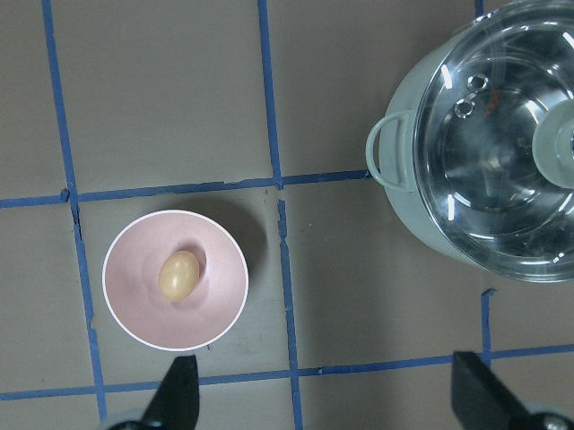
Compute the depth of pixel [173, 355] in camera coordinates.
The camera sees pixel [173, 355] at a depth of 51.1 cm.
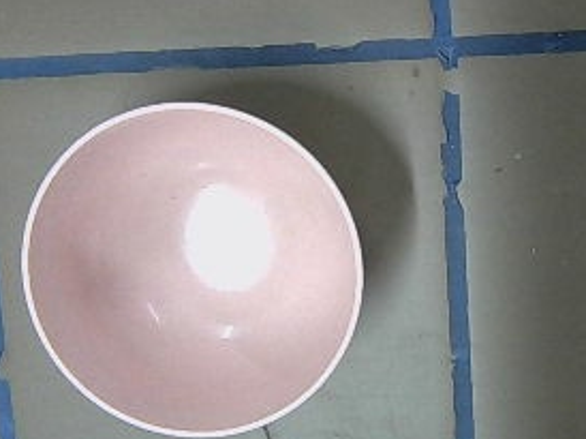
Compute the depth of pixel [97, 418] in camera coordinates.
The camera sees pixel [97, 418] at a depth of 54.2 cm.
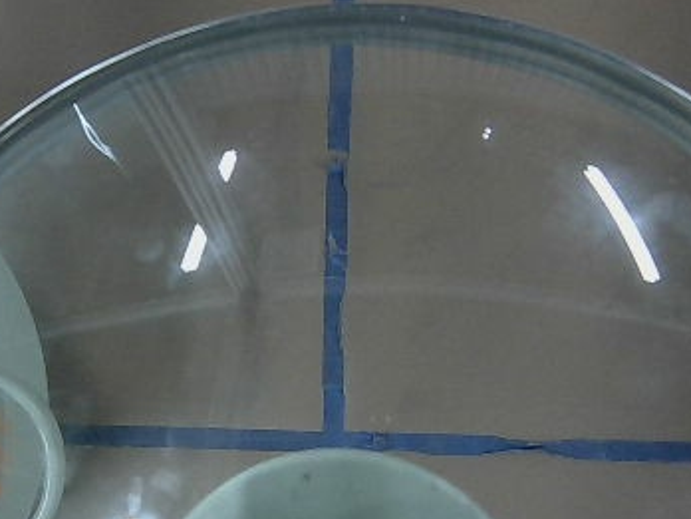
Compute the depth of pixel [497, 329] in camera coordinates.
The camera sees pixel [497, 329] at a depth of 43.2 cm.
